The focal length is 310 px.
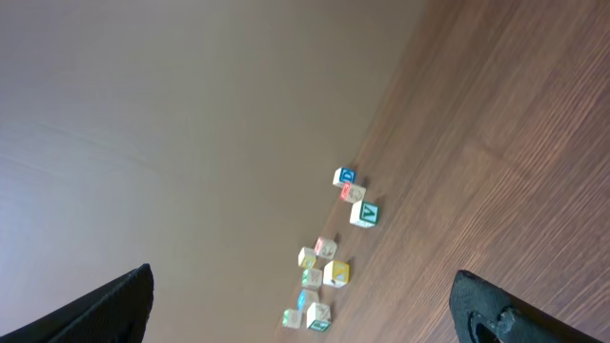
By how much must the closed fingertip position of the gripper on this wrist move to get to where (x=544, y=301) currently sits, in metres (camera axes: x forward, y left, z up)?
(0.100, -0.155, -0.049)

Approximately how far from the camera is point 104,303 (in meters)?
0.072

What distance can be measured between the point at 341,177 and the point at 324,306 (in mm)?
225

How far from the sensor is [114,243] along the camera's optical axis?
0.639 metres

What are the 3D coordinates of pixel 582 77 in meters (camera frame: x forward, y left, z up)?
(0.218, -0.200, 0.066)

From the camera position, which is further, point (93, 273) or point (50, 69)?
point (93, 273)

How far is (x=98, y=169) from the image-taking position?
1.896ft

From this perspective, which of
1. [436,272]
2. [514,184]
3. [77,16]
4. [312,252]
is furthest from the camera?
[312,252]

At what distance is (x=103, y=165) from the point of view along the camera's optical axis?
57.7cm

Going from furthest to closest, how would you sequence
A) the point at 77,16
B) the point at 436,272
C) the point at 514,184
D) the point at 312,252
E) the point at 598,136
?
the point at 312,252, the point at 77,16, the point at 436,272, the point at 514,184, the point at 598,136

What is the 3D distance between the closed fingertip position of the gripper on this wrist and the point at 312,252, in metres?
0.572

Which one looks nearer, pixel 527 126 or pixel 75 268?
pixel 527 126

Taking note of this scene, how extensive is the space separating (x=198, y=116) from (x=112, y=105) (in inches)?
5.82

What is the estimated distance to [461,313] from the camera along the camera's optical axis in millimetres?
89

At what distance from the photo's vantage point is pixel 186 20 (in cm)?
50.4

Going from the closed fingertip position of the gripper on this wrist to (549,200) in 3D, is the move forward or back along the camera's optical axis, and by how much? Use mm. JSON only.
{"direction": "forward", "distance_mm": 118}

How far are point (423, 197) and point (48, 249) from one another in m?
0.727

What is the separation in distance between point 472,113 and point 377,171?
0.626ft

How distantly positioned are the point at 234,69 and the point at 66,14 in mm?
273

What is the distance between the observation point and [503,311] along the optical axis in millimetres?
71

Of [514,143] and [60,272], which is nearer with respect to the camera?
[514,143]

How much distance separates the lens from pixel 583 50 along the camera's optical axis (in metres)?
0.224

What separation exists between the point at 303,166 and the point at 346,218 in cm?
13.6

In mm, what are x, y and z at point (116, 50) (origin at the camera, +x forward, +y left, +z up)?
(511, 309, 201)

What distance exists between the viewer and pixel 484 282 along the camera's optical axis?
0.266 feet

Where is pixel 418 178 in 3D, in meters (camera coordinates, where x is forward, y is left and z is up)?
(0.376, -0.142, -0.010)

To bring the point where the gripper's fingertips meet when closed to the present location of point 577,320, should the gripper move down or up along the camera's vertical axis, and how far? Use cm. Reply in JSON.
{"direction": "down", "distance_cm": 5.1}
